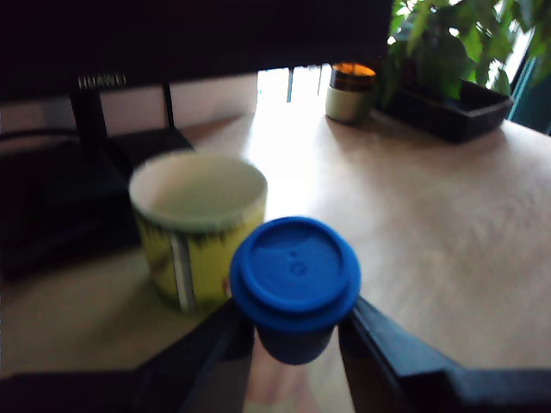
Depth to the point at x=461, y=149, please. Answer: 0.480 metres
I need to know which is nearer the camera, the point at x=485, y=305 or the point at x=354, y=389. Answer: the point at x=354, y=389
Tell me how far into the scene the point at x=274, y=169 sits, measured from the camera. Answer: 0.410 metres
Which sits in front relative to the camera, the point at x=232, y=300 or the point at x=14, y=233? Answer: the point at x=232, y=300
How far is the point at x=461, y=149 located from the point at x=485, y=305? Answer: 0.263 metres
I need to know: is the point at x=59, y=285 over 0.4 metres from the camera? Answer: no
